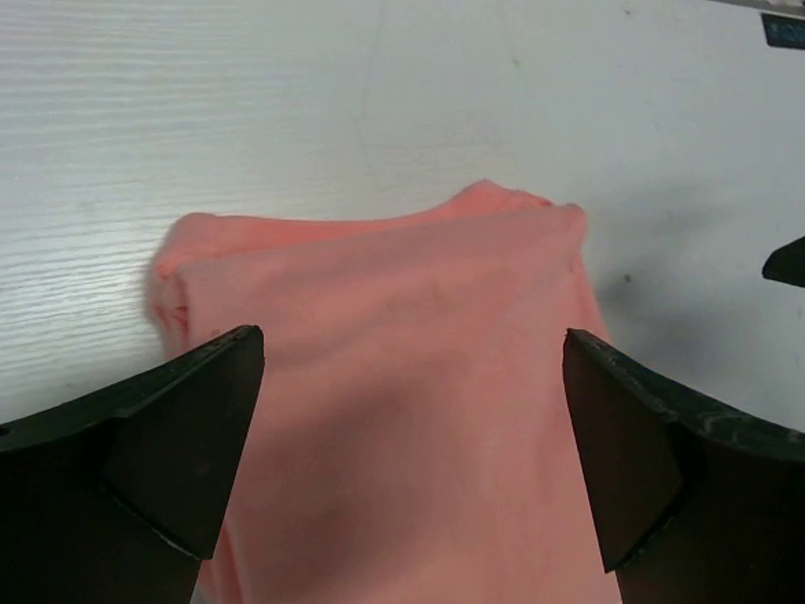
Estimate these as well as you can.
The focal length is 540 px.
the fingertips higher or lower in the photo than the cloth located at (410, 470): higher
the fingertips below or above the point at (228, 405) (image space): above
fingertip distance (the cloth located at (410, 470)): 4.2 inches
